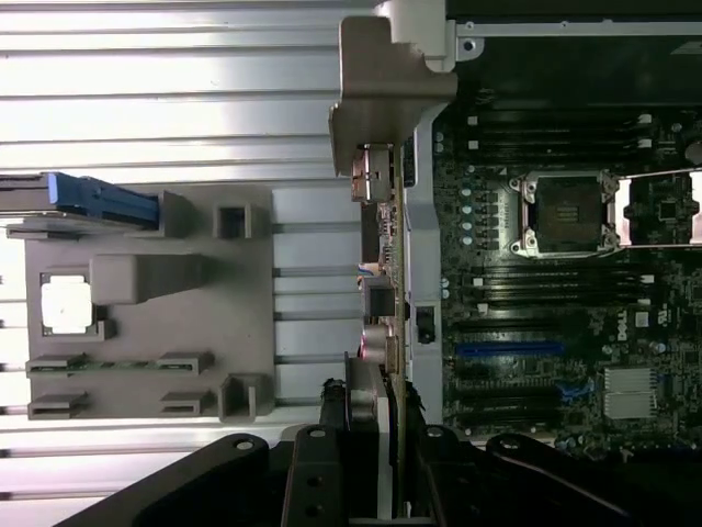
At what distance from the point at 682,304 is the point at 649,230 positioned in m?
0.074

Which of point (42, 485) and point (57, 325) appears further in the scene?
point (42, 485)

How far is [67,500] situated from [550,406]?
45.0cm

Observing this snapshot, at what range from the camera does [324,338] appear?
39.5 cm

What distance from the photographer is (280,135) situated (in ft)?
1.270

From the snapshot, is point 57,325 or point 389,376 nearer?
point 389,376

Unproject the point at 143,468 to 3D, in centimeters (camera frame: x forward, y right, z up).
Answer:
(39.5, -19.1, -18.4)

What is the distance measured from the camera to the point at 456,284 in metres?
0.376

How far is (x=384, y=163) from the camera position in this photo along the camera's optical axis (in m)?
0.122

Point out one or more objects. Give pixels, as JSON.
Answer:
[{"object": "gpu", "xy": [386, 265]}]

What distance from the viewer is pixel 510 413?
38.1 cm

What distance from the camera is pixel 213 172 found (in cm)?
38.7

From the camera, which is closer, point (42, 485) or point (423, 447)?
point (423, 447)

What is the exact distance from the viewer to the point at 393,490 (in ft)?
0.377

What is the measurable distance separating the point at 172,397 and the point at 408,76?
1.177ft

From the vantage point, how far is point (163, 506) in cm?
7.8

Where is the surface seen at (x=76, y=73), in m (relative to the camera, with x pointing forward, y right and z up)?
(0.383, -0.246, 0.175)

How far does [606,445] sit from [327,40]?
1.450 feet
